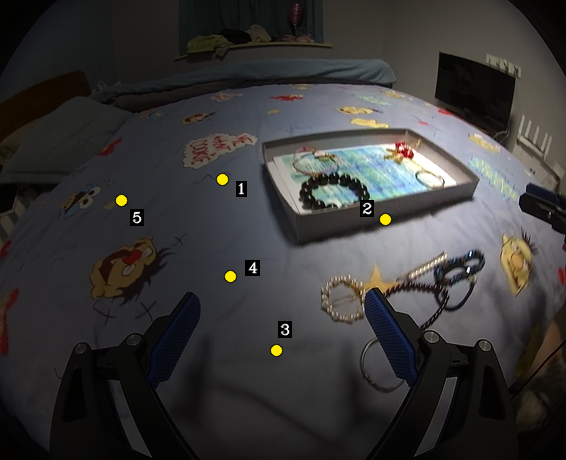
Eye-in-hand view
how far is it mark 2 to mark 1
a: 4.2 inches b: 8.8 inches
b
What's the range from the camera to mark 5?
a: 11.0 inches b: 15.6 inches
a
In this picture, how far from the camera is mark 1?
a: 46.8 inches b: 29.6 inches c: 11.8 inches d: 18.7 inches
c
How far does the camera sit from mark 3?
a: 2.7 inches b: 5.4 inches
b
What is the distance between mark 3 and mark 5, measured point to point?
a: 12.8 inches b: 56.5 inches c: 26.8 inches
a
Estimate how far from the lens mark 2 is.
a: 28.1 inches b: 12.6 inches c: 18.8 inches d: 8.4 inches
d
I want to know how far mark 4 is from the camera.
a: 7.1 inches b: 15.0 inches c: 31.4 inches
a
